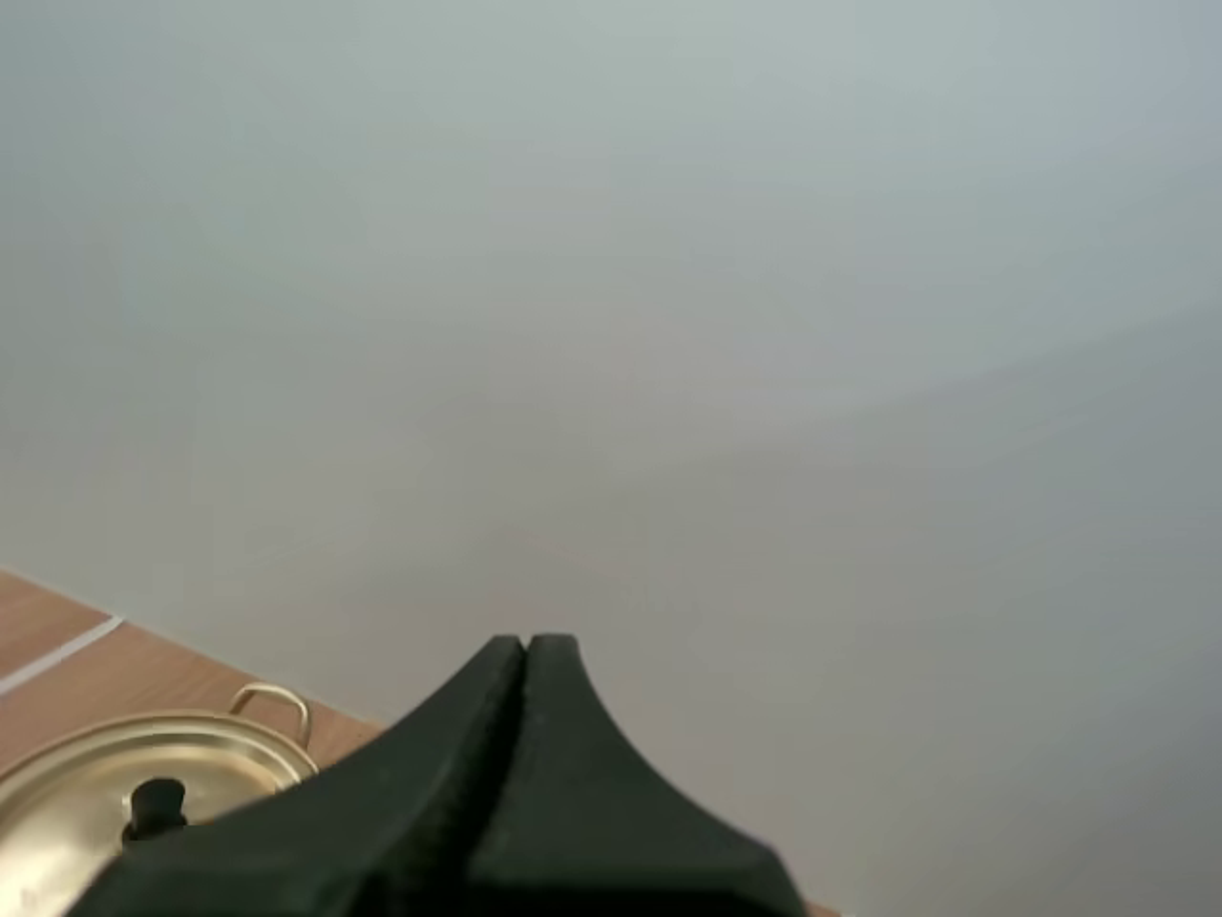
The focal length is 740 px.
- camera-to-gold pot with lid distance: 14 inches.
